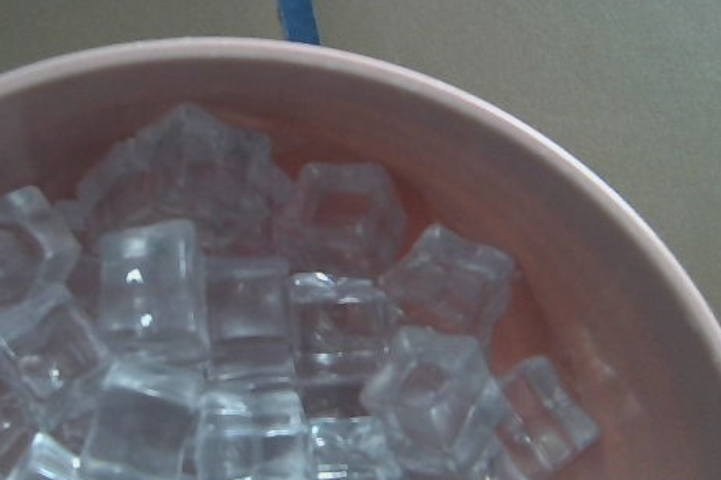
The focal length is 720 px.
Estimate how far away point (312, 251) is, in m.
0.169
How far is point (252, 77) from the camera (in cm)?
12.6
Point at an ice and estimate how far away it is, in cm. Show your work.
Position in the image: (340, 223)
Opposite edges: (277, 218), (405, 221)
Span in pixels = sqrt((405 - 277)^2 + (221 - 218)^2) = 128 px
True span: about 3.1 cm
Distance from the camera = focal length * true span / span in pixels = 720 * 3.1 / 128 = 17.4 cm
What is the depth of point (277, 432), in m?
0.157
